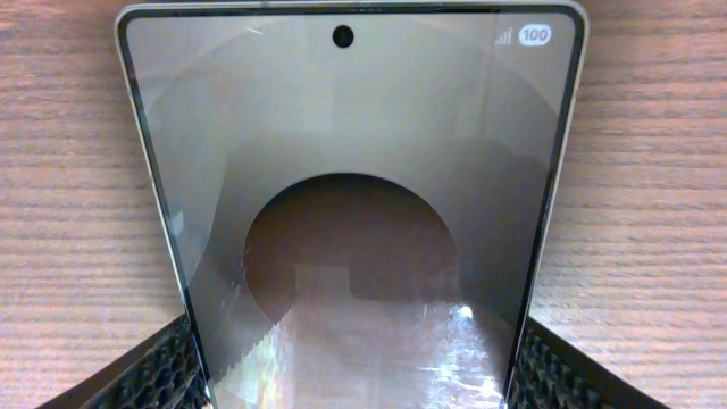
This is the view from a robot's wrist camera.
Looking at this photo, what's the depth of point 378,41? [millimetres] 62 millimetres
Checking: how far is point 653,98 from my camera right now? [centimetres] 7.5 centimetres
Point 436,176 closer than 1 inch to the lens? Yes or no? No
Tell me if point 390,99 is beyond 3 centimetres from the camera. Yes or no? Yes
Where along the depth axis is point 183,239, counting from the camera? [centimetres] 7.8 centimetres
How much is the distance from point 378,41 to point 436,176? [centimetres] 2.7 centimetres
